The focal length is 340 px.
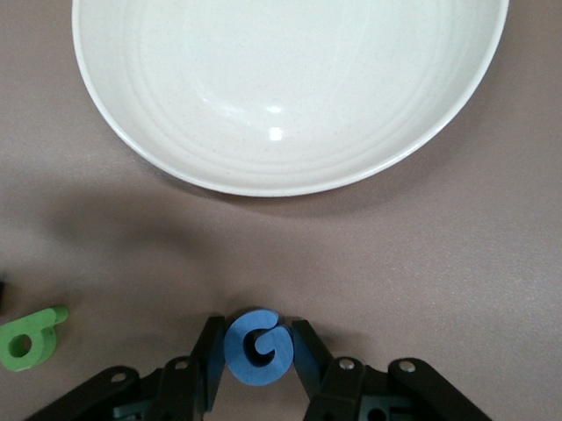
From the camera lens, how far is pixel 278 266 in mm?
161

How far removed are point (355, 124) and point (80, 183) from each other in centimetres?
14.4

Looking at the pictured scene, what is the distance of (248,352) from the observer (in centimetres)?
15.1

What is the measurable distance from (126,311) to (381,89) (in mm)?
165

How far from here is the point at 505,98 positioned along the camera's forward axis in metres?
0.16

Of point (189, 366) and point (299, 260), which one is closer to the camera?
point (189, 366)

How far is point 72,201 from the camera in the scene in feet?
0.58

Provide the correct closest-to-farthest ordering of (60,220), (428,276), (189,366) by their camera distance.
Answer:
(189,366)
(428,276)
(60,220)

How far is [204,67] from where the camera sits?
175 mm

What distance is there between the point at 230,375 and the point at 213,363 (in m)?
0.03

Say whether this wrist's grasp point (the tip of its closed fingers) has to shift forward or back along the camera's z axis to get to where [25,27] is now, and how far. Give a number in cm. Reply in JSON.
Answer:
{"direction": "forward", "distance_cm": 3.1}

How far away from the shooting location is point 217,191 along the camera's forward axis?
16.9cm

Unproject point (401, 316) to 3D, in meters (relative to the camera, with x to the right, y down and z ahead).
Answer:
(0.053, 0.047, 0.152)

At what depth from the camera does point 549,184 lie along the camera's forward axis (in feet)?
0.51

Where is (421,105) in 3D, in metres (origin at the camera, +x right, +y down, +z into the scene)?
(0.062, -0.048, 0.151)

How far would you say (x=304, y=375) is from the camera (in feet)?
0.42

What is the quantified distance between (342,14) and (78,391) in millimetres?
196

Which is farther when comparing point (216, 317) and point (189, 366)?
point (216, 317)

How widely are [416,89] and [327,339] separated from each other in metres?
0.12

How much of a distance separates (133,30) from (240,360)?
0.560ft

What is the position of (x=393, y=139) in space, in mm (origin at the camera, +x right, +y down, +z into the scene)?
(48, -31, 146)

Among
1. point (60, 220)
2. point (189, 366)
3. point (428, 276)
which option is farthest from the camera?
point (60, 220)

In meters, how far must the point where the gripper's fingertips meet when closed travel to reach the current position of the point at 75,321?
0.09

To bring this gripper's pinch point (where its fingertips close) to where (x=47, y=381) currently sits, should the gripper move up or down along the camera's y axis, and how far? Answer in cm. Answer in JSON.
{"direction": "down", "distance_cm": 2.3}

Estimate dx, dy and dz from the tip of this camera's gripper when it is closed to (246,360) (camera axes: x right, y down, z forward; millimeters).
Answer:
(-5, 6, -16)

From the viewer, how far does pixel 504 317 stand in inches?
5.81
